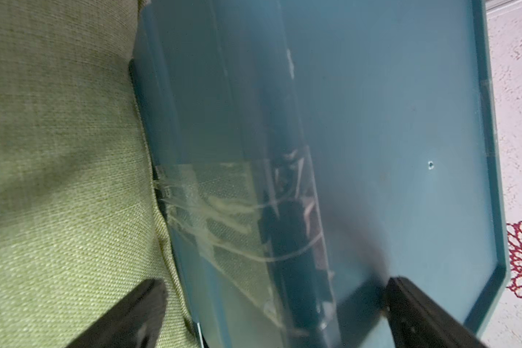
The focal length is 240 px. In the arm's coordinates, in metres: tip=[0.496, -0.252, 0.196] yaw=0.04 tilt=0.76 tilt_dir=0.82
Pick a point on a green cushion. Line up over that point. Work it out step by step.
Green cushion: pixel (59, 239)
Where the gripper would land: (281, 291)
Offset right in the image ~ -0.077 m
Offset up in the image ~ 0.013 m
Image right, in the arm's axes = (cos(yaw), sin(yaw)) = (cos(0.04), sin(0.04)) = (0.999, 0.040)
Image up, in the arm's axes = (-sin(yaw), cos(yaw)) = (-0.040, 0.999)
Move = offset right * image right + offset up * image up = -0.077 * (0.999, 0.040) + 0.013 * (-0.040, 0.999) = (-0.077, 0.010) m
Target = tip + move = (0.496, -0.252) + (-0.077, 0.010) = (0.419, -0.242) m
Distance to move = sqrt((-0.077)**2 + 0.010**2) = 0.078 m
Lined up before moving (within 0.02 m)? 0.078 >= 0.02, so no
